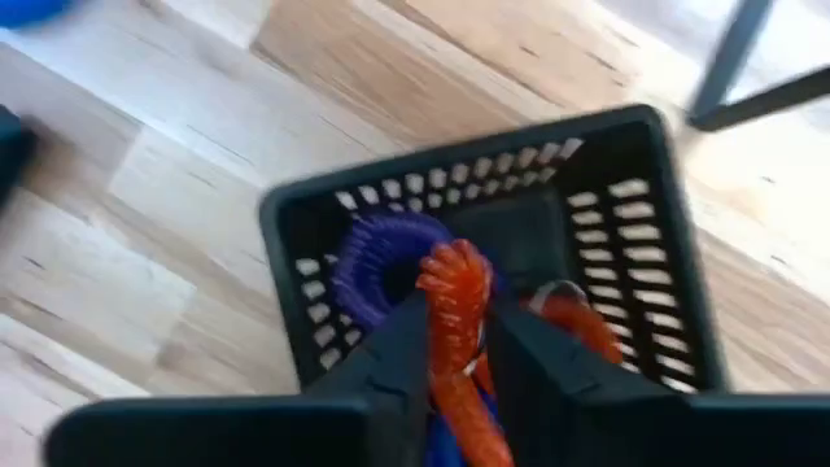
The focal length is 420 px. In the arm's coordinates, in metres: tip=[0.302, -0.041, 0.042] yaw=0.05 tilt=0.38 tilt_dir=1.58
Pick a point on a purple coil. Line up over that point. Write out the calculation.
Purple coil: pixel (383, 260)
Going straight down, the gripper lands at: (463, 301)
Error right in the picture ≈ -0.024 m
Error up in the picture ≈ 0.010 m
Picture right, in the arm's axes = (cos(yaw), sin(yaw)) = (cos(0.05), sin(0.05)) = (0.999, 0.050)
Picture up, in the arm's axes = (-sin(yaw), cos(yaw)) = (-0.050, 0.999)
Move = error right · picture right + error up · picture up = -0.024 · (0.999, 0.050) + 0.010 · (-0.050, 0.999) = (-0.024, 0.009) m
Goal = tip + move = (0.302, -0.041) + (-0.024, 0.009) = (0.278, -0.032) m
Length of the move = √((-0.024)² + 0.009²) = 0.026 m
Lined up before moving (within 0.02 m)? 0.026 ≥ 0.02, so no
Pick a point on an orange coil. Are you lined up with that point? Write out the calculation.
Orange coil: pixel (580, 324)
Going straight down, the gripper lands at: (463, 301)
Error right in the picture ≈ 0.043 m
Error up in the picture ≈ -0.012 m
Picture right, in the arm's axes = (cos(yaw), sin(yaw)) = (cos(0.05), sin(0.05)) = (0.999, 0.050)
Picture up, in the arm's axes = (-sin(yaw), cos(yaw)) = (-0.050, 0.999)
Move = error right · picture right + error up · picture up = 0.043 · (0.999, 0.050) + (-0.012) · (-0.050, 0.999) = (0.044, -0.010) m
Goal = tip + move = (0.302, -0.041) + (0.044, -0.010) = (0.346, -0.051) m
Length of the move = √(0.044² + (-0.010)²) = 0.045 m
Lined up (within 0.02 m)? 0.045 ≥ 0.02, so no
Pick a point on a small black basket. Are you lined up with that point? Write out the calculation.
Small black basket: pixel (467, 162)
Going straight down, the gripper lands at: (463, 301)
Error right in the picture ≈ 0.002 m
Error up in the picture ≈ 0.038 m
Picture right, in the arm's axes = (cos(yaw), sin(yaw)) = (cos(0.05), sin(0.05)) = (0.999, 0.050)
Picture up, in the arm's axes = (-sin(yaw), cos(yaw)) = (-0.050, 0.999)
Move = error right · picture right + error up · picture up = 0.002 · (0.999, 0.050) + 0.038 · (-0.050, 0.999) = (0.000, 0.038) m
Goal = tip + move = (0.302, -0.041) + (0.000, 0.038) = (0.302, -0.003) m
Length of the move = √(0.000² + 0.038²) = 0.038 m
Lined up (within 0.02 m)? 0.038 ≥ 0.02, so no
